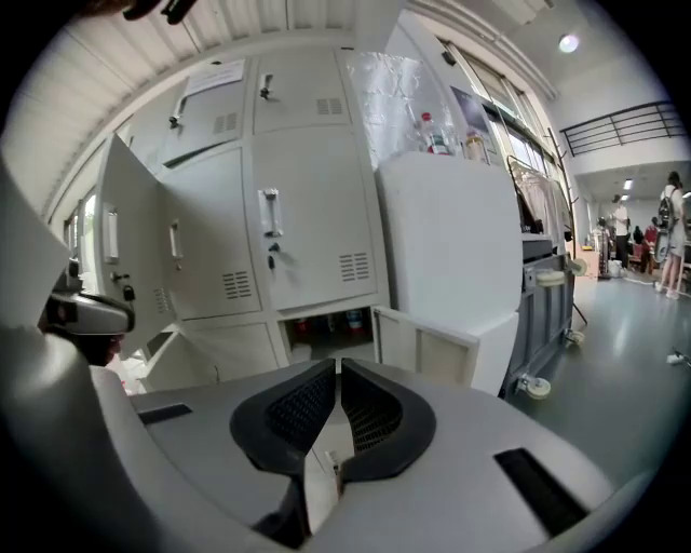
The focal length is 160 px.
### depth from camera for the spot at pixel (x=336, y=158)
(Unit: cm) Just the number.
35.0

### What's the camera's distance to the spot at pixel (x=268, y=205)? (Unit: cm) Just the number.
33.6

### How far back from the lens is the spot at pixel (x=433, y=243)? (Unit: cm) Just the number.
36.0

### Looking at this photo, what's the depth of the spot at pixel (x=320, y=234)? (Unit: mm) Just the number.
366

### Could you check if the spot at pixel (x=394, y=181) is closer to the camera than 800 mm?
yep

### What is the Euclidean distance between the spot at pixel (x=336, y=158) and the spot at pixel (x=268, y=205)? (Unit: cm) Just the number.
20.2

